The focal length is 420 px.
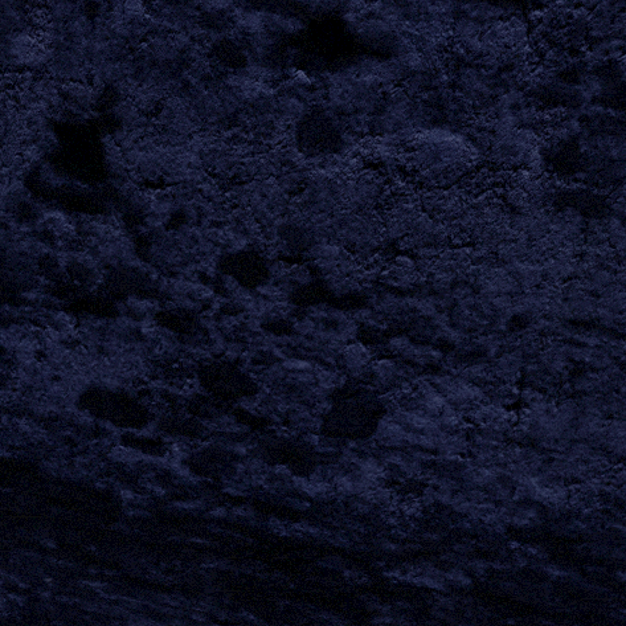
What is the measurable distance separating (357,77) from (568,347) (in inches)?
48.4

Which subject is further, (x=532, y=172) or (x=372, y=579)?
(x=372, y=579)

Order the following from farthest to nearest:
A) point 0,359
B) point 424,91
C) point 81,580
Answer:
point 81,580
point 0,359
point 424,91

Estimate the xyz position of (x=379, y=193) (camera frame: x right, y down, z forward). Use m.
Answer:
(0.23, -0.43, 1.47)

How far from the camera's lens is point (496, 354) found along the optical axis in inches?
64.0

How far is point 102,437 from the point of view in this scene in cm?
186

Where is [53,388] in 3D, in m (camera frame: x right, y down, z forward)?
(-1.10, 0.31, 1.81)

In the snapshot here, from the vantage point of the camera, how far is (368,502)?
6.12ft

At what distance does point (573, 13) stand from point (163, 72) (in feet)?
4.41

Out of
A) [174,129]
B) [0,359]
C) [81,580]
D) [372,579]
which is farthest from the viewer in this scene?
[81,580]

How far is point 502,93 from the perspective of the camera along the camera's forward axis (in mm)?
1349

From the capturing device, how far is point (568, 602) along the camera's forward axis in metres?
1.95

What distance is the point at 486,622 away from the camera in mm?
2012

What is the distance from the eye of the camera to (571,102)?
4.41 ft

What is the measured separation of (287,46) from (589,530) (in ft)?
7.20

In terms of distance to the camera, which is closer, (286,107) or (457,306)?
(286,107)

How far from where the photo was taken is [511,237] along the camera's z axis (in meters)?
1.49

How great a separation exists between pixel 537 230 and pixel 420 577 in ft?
5.09

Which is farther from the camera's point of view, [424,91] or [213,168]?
[213,168]

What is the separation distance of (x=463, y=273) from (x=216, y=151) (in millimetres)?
993

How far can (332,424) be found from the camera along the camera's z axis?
1.77m

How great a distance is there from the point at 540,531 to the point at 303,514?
3.22 feet

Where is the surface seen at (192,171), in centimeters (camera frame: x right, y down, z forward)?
(-44, -52, 149)
